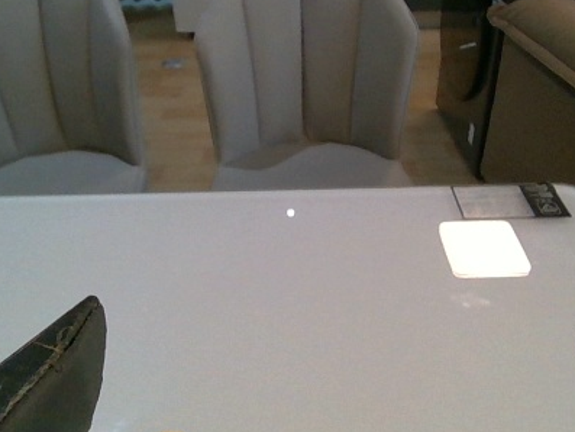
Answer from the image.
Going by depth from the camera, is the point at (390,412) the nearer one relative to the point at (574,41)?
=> Yes.
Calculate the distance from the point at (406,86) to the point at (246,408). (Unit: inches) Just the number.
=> 33.3
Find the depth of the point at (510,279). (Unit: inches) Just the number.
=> 25.0
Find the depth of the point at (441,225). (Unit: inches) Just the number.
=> 28.2
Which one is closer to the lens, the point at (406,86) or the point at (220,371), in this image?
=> point at (220,371)
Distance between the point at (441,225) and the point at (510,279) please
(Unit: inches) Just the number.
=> 4.5
